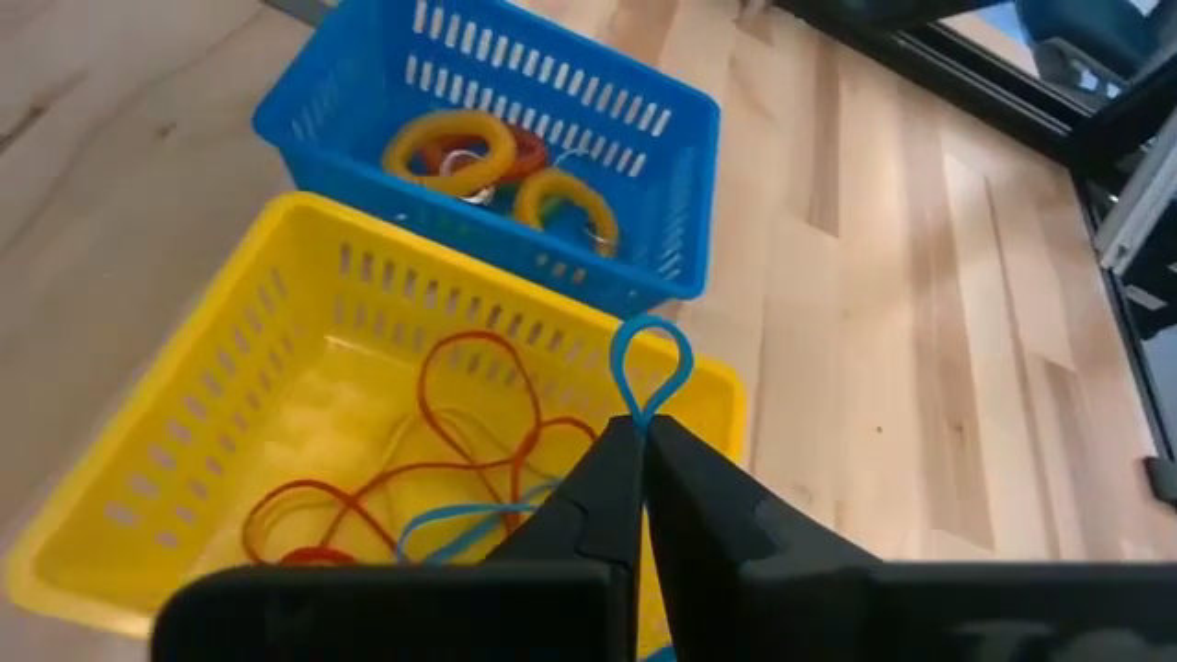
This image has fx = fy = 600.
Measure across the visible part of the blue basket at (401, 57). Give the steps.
Physical span ≈ 15.2 cm
Edge pixels: (300, 53), (709, 219)
Span in pixels = √((709 − 300)² + (219 − 53)²) = 441 px
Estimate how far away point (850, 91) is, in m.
0.431
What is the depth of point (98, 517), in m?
0.126
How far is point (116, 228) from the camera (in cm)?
20.4
